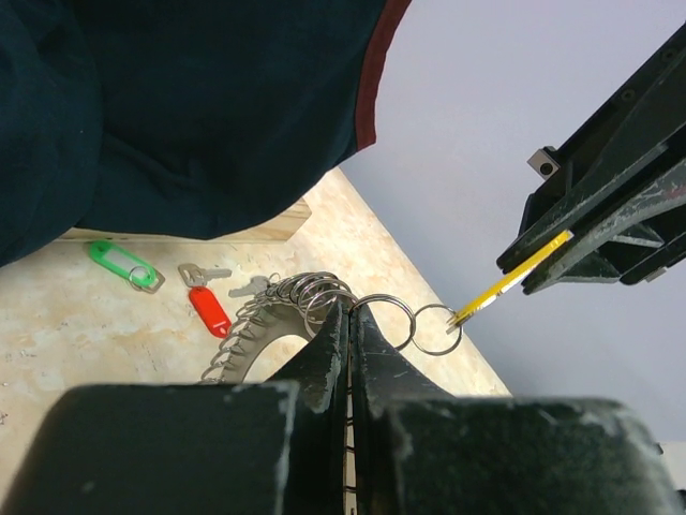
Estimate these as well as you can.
the red-tagged key at (209, 311) / the marbled beige table at (64, 322) distance (millimeters) = 101
the yellow-tagged key at (512, 277) / the hanging navy garment at (193, 107) distance (millimeters) = 225
point (642, 475) / the green-tagged key at (123, 263) distance (millimeters) = 333
point (585, 117) / point (104, 329) distance (millimeters) = 692
point (533, 130) / point (542, 168) distance (millimeters) = 536
point (392, 144) / point (245, 263) distance (millimeters) = 484
